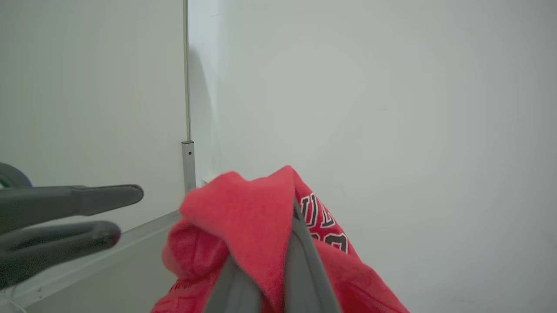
In this image, the depth of pixel x=357, y=217 is roughly 18.2 in.
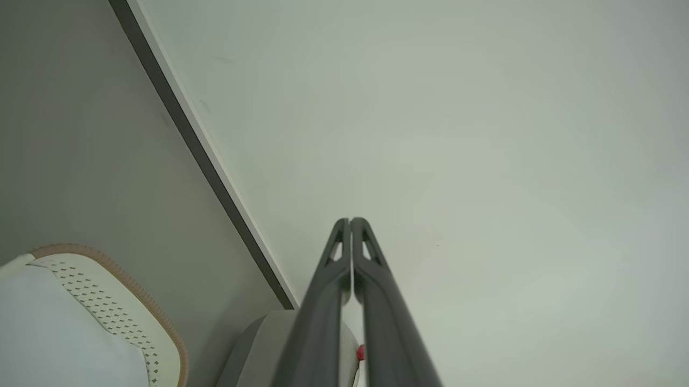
In this image, the depth of pixel x=145, y=252 is roughly 20.9 in.
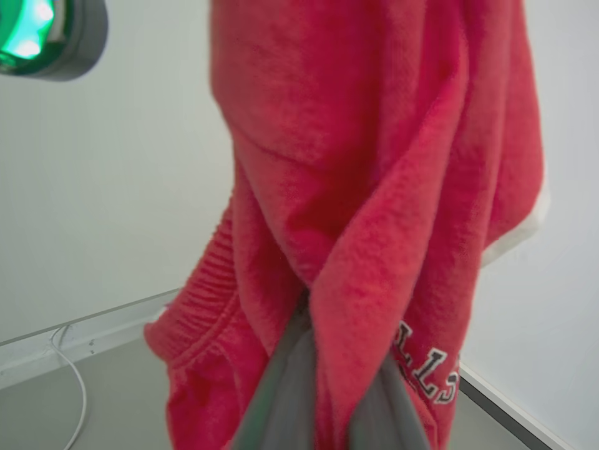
In this image, the depth of pixel x=206, y=149 is roughly 27.4 in.
